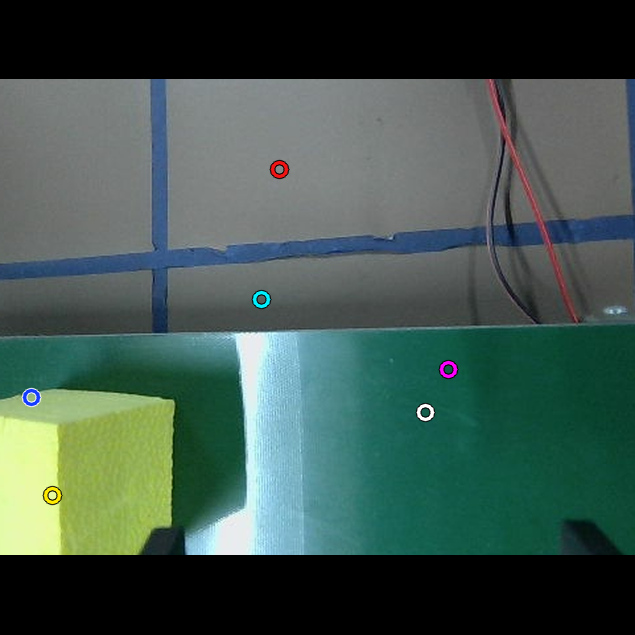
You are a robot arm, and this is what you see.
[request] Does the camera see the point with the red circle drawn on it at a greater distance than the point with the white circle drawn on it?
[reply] yes
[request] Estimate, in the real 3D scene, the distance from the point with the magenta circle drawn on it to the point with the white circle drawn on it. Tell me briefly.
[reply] The distance is about 0.7 inches.
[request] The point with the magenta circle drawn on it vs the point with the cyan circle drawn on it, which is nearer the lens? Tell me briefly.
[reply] The point with the magenta circle drawn on it sits closer.
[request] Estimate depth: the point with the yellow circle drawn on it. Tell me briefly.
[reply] 7.7 inches, roughly.
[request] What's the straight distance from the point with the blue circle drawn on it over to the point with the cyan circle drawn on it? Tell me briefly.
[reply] My estimate is 4.5 inches.
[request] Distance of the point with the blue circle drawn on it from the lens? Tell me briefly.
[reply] Roughly 9.8 inches.
